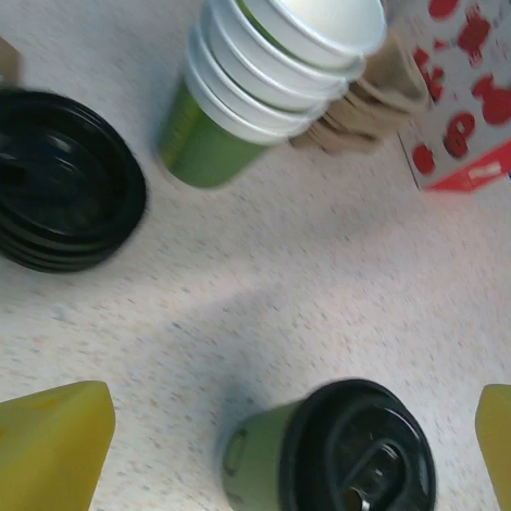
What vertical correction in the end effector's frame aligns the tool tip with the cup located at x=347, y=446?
Down: 92 mm
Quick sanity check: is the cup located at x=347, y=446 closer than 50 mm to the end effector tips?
No
